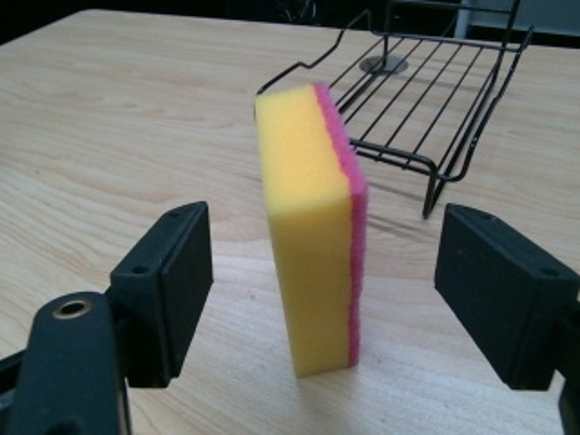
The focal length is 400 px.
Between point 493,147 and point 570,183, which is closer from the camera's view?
point 570,183

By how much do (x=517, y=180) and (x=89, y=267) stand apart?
28.5 cm

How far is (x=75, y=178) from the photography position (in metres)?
0.32

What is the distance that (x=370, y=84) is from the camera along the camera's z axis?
38.2 centimetres

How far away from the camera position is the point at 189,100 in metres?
0.39

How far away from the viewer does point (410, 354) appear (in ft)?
0.61

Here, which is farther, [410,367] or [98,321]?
[410,367]

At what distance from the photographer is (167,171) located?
1.022ft

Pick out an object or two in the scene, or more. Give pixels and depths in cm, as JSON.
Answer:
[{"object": "sponge", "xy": [314, 225], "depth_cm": 11.4}]

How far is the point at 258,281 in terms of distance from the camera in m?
0.23

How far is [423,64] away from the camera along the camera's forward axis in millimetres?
392

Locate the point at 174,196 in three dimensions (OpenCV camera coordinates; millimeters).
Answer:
(-84, -15, 288)

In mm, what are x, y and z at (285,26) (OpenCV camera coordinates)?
(-6, -251, 515)

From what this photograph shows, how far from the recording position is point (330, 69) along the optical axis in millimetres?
413

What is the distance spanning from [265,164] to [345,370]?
0.11 metres

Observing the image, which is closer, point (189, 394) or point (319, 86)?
point (319, 86)

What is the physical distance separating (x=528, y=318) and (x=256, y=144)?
0.905ft

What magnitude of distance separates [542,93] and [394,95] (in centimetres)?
12.6
